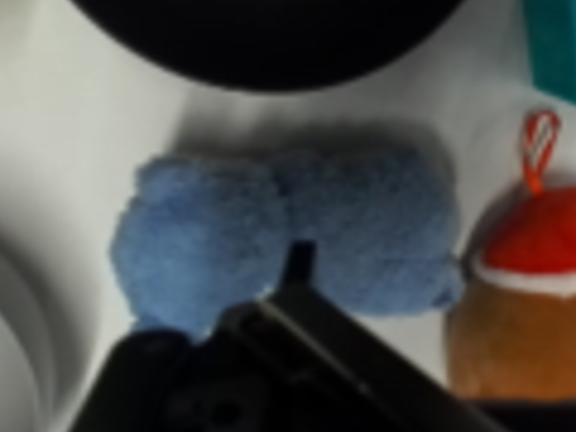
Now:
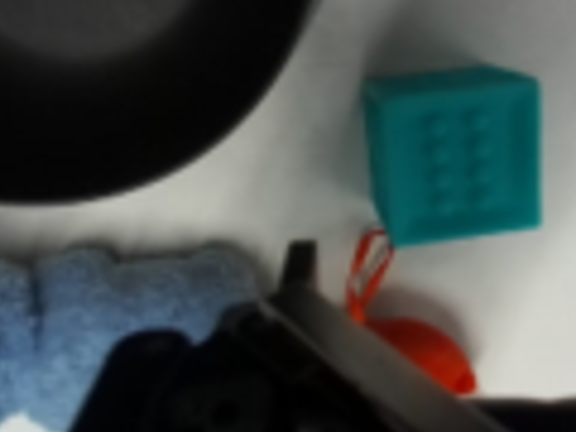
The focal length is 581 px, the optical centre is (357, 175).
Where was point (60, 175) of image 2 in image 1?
[302, 70]
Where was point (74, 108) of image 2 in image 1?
[284, 23]
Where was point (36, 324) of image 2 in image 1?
[286, 203]
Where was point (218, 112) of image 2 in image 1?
[431, 1]
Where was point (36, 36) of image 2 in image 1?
out of view
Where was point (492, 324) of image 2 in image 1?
out of view
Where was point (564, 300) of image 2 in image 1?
out of view
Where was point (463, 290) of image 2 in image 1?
out of view
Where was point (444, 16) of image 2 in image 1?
out of view
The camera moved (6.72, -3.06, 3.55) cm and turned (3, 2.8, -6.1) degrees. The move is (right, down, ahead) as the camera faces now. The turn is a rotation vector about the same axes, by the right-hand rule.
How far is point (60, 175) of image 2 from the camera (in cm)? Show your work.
Same point in image 1: (302, 70)
Lens distortion: small
Without the rotation = (302, 70) rotated by (-3, -2.8, 6.1) degrees = (284, 94)
Shift in x = 284 - 60 = 224 px
Pixels from centre = 284 - 357 = -73 px
Depth = (focal length * move right - pixels from centre * move ahead) / shift = (581 * 6.72 - (-73) * 3.55) / 224 = (3904.32 - (-259.15)) / 224 = 4163.47 / 224 = 18.6 cm
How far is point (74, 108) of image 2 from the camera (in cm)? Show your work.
Same point in image 1: (284, 23)
Lens distortion: small
Without the rotation = (284, 23) rotated by (-3, -2.8, 6.1) degrees = (271, 46)
Shift in x = 271 - 74 = 197 px
Pixels from centre = 271 - 357 = -86 px
Depth = (focal length * move right - pixels from centre * move ahead) / shift = (581 * 6.72 - (-86) * 3.55) / 197 = (3904.32 - (-305.3)) / 197 = 4209.62 / 197 = 21.4 cm
